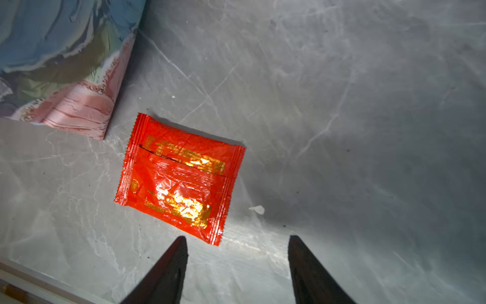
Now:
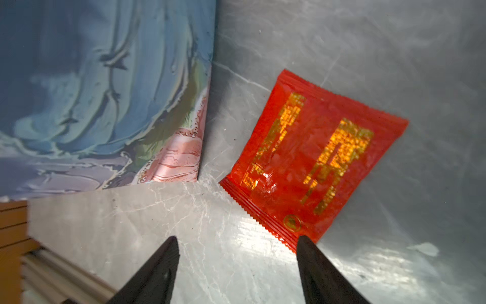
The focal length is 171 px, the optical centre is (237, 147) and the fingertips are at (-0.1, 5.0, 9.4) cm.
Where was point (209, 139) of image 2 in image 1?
[122, 102]
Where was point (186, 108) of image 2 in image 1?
[91, 62]
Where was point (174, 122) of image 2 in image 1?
[73, 70]
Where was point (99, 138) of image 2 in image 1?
out of view
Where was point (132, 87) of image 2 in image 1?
[15, 17]
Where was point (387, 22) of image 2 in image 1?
[269, 52]
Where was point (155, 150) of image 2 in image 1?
[46, 90]
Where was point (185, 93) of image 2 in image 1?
[89, 47]
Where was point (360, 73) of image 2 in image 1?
[247, 82]
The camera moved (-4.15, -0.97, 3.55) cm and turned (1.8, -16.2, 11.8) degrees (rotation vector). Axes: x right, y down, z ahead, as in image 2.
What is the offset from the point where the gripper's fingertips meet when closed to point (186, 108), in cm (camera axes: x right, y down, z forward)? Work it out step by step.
Same point in image 1: (91, 62)
Lens distortion: small
Without the rotation = (91, 62) rotated by (-1.8, 16.2, -11.8) degrees = (150, 104)
Parallax in x = 150 − 186 = -36 px
Pixels from centre = 150 − 237 = -87 px
Depth = (focal length × move right − pixels from centre × move ahead) / parallax = (171 × (-4.15) − (-87) × 3.55) / (-36) = (-709.65 − (-308.85)) / (-36) = -400.8 / (-36) = 11.1 cm
Right of the camera ≈ -3.3 cm
Down from the camera ≈ -2.3 cm
Offset = (right, down, depth) − fingertips = (-3.3, -2.3, 11.1) − (-0.1, 5.0, 9.4) = (-3.2, -7.3, 1.7) cm
Would the fingertips close on that exact spot? no
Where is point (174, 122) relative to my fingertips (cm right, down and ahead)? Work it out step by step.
Same point in image 1: (73, 70)
Lens distortion: small
Without the rotation = (73, 70) rotated by (-1.8, 16.2, -11.8) degrees = (140, 114)
Parallax in x = 140 − 174 = -34 px
Pixels from centre = 140 − 237 = -97 px
Depth = (focal length × move right − pixels from centre × move ahead) / parallax = (171 × (-4.15) − (-97) × 3.55) / (-34) = (-709.65 − (-344.35)) / (-34) = -365.3 / (-34) = 10.7 cm
Right of the camera = (x − centre x) × depth / focal length = (174 − 237) × 10.7 / 171 = -3.9 cm
Down from the camera = (y − centre y) × depth / focal length = (122 − 147) × 10.7 / 171 = -1.6 cm
Offset = (right, down, depth) − fingertips = (-3.9, -1.6, 10.7) − (-0.1, 5.0, 9.4) = (-3.8, -6.6, 1.3) cm
Would the fingertips close on that exact spot? no
